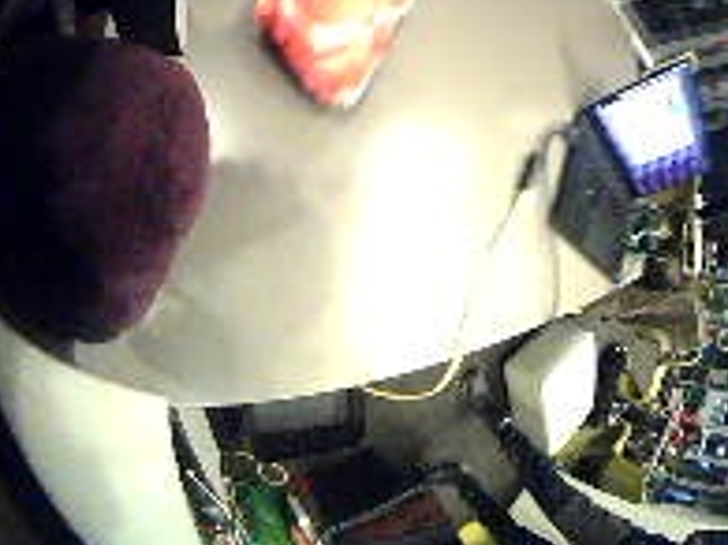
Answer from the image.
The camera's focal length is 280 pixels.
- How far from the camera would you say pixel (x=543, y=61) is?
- Roughly 306 millimetres.
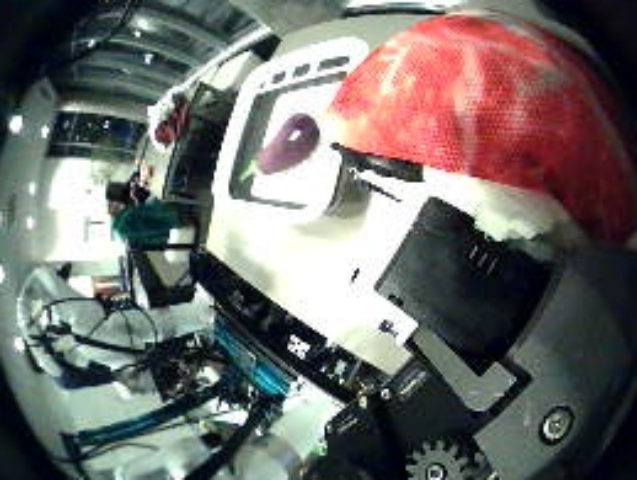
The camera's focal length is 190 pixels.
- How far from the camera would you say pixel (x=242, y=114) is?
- Roughly 399 millimetres.
